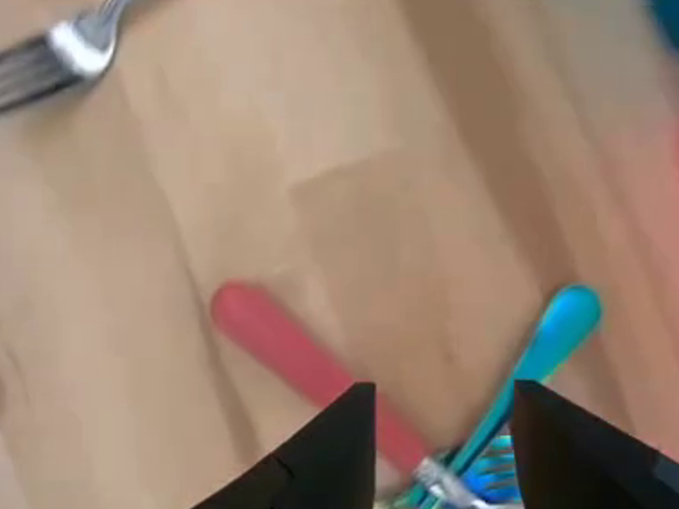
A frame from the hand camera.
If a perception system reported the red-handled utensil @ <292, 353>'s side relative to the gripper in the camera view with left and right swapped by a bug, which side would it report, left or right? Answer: Right.
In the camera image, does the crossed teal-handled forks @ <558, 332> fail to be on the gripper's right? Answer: No.
